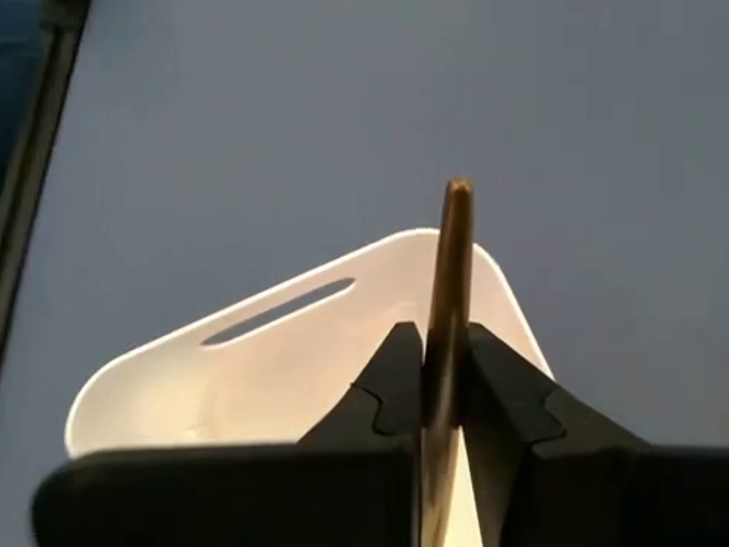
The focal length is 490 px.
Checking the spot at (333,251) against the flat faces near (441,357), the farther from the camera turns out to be the spot at (333,251).
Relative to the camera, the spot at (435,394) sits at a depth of 0.089 m.
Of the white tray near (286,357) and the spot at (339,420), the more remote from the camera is the white tray near (286,357).
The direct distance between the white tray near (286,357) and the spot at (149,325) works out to 0.070 m.
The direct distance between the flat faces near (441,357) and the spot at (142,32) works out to 0.270 m.
